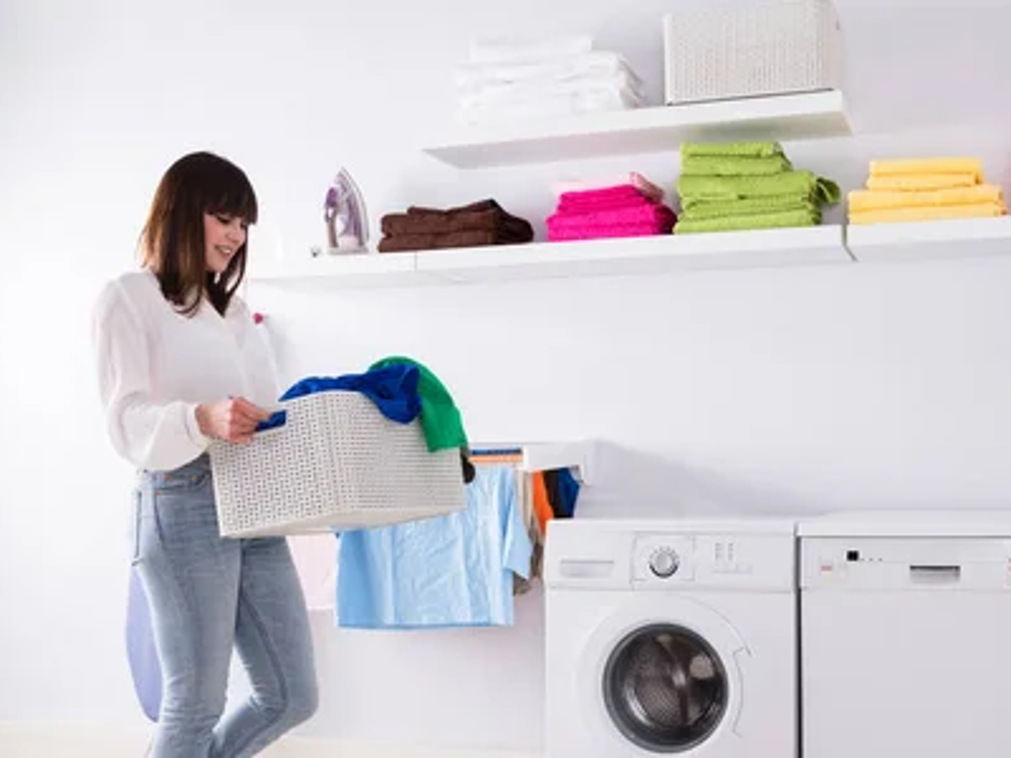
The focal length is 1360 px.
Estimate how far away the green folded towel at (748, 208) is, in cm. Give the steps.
Endpoints: (678, 213), (813, 201)
Actual size: about 32.0 cm
Size in the image = sqrt((813 - 678)^2 + (213 - 201)^2) = 136 px
Distance from the camera = focal length * actual size / size in the image = 1360 * 32.0 / 136 = 320.0 cm
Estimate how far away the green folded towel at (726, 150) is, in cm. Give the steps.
Endpoints: (679, 150), (782, 149)
Actual size: about 24.5 cm
Size in the image = sqrt((782 - 679)^2 + (150 - 149)^2) = 103 px
Distance from the camera = focal length * actual size / size in the image = 1360 * 24.5 / 103 = 323.5 cm
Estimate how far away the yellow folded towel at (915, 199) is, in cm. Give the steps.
Endpoints: (847, 201), (1002, 195)
Actual size: about 35.8 cm
Size in the image = sqrt((1002 - 847)^2 + (201 - 195)^2) = 155 px
Distance from the camera = focal length * actual size / size in the image = 1360 * 35.8 / 155 = 314.1 cm
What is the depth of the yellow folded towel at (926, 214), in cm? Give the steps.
Endpoints: (847, 217), (1005, 209)
Actual size: about 36.5 cm
Size in the image = sqrt((1005 - 847)^2 + (217 - 209)^2) = 158 px
Distance from the camera = focal length * actual size / size in the image = 1360 * 36.5 / 158 = 314.2 cm
